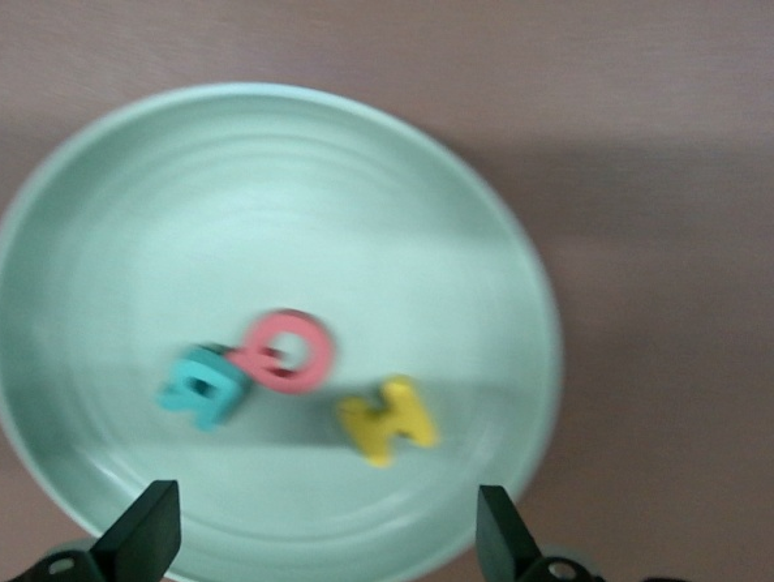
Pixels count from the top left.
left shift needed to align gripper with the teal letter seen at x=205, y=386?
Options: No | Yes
Yes
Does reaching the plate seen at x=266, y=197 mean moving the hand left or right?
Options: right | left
left
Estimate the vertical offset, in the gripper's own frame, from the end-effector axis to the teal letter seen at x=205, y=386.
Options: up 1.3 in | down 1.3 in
up 1.3 in
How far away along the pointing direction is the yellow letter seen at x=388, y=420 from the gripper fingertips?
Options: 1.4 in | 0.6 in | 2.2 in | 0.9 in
1.4 in
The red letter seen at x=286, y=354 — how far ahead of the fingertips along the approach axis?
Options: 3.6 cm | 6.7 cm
3.6 cm
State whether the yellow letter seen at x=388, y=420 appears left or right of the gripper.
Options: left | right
right
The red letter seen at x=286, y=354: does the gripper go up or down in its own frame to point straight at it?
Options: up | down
up
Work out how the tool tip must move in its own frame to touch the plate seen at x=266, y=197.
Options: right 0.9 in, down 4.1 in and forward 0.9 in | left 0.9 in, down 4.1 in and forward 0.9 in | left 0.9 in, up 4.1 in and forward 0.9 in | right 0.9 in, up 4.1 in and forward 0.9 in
left 0.9 in, up 4.1 in and forward 0.9 in
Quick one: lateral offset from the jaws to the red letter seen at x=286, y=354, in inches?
Left 0.7 in
